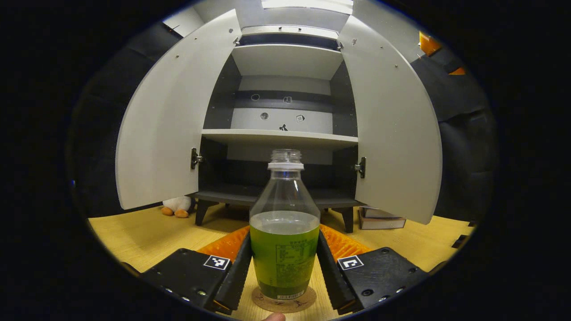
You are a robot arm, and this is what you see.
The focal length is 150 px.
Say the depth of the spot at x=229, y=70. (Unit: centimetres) 45 cm
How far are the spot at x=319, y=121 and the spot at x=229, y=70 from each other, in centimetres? 50 cm
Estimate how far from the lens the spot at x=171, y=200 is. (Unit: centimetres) 39 cm
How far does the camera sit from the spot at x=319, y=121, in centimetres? 65 cm
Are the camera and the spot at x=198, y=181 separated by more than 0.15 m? yes
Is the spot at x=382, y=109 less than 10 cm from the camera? no
